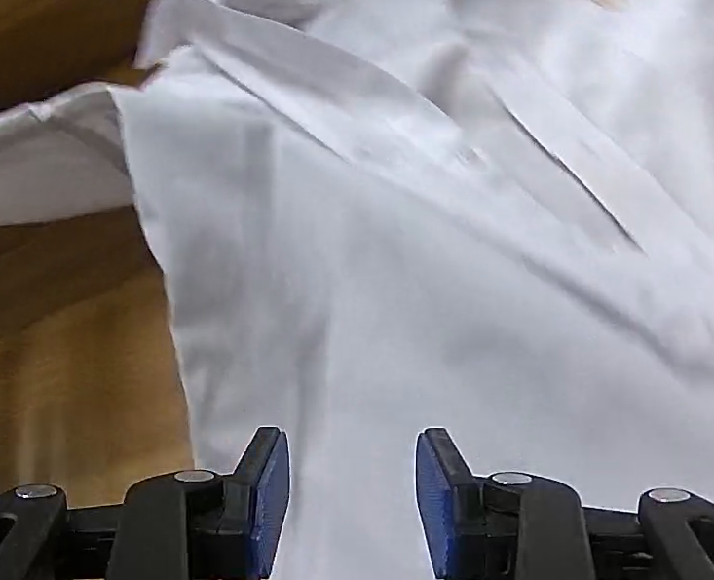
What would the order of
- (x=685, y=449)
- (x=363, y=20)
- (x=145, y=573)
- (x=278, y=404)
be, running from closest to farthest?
(x=145, y=573) → (x=685, y=449) → (x=278, y=404) → (x=363, y=20)

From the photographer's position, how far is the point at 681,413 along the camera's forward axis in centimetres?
26.0

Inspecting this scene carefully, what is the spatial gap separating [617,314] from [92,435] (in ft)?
0.92

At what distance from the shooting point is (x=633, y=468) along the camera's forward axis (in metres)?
0.26

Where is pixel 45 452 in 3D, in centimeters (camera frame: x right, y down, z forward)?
(-17.9, 9.4, 38.2)

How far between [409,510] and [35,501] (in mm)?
213

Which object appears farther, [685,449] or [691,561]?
[685,449]

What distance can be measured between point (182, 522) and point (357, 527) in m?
0.21

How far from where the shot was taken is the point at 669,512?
0.308 feet

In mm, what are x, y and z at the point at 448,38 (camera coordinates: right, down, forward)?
(58, -158, 433)

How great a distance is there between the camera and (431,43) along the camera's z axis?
439mm

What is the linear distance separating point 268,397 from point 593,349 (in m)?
0.15

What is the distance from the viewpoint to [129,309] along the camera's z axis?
42.1cm

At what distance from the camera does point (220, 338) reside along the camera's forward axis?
0.35m

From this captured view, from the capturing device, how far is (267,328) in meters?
0.35

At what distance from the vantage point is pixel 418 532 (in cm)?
28.1

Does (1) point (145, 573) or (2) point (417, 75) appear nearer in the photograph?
(1) point (145, 573)

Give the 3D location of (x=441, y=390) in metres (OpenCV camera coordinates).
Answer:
(0.037, 0.043, 0.309)

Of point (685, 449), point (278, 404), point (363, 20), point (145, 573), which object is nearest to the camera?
point (145, 573)

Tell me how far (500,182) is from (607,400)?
125 mm

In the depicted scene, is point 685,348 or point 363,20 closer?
point 685,348

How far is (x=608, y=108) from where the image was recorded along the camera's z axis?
0.36 m

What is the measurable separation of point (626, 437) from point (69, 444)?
29.3 centimetres
